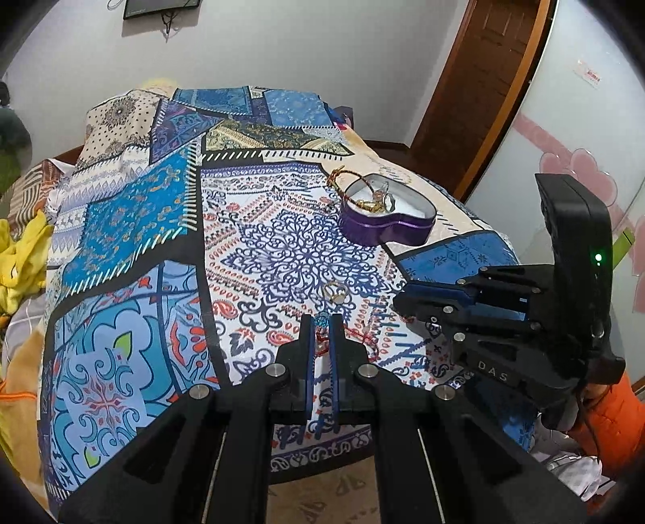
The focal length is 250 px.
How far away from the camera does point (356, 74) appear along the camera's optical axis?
4.443 feet

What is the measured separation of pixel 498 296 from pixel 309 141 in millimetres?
352

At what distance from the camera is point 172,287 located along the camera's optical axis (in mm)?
137

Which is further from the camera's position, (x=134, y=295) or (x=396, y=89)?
(x=396, y=89)

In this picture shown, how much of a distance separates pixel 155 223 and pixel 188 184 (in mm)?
87

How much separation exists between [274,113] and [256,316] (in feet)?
2.285

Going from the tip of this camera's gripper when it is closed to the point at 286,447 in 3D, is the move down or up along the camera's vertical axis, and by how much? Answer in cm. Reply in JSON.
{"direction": "down", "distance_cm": 6.3}

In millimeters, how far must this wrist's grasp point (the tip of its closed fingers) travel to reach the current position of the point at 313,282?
70

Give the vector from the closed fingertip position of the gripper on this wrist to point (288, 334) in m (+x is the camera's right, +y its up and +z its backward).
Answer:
(-0.020, -0.010, -0.011)

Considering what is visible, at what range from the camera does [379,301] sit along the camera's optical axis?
19.5 centimetres

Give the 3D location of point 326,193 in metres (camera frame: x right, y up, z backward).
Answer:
(0.005, 0.082, -0.298)

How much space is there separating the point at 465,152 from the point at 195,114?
184.8 cm

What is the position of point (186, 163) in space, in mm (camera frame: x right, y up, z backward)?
(-172, 121, -261)

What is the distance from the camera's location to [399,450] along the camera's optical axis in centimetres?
4.5

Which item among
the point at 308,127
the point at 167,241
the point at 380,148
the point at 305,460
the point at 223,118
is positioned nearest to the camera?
the point at 305,460

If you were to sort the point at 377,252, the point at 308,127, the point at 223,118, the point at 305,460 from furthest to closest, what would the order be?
the point at 308,127 > the point at 223,118 > the point at 377,252 > the point at 305,460

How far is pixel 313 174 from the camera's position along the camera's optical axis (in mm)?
326

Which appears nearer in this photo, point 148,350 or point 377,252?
point 148,350

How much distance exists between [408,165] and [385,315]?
209.3cm

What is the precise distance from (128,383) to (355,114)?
1979mm

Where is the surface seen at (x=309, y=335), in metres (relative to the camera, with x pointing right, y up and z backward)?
(-0.006, -0.032, -0.102)

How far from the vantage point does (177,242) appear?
0.170 m

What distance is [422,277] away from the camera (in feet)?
0.721

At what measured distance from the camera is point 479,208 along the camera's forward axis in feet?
3.630

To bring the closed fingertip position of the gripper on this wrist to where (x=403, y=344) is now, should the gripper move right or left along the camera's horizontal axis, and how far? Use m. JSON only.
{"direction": "right", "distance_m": 0.059}

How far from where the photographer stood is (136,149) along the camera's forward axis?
1.141 ft

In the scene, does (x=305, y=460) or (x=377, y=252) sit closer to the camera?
(x=305, y=460)
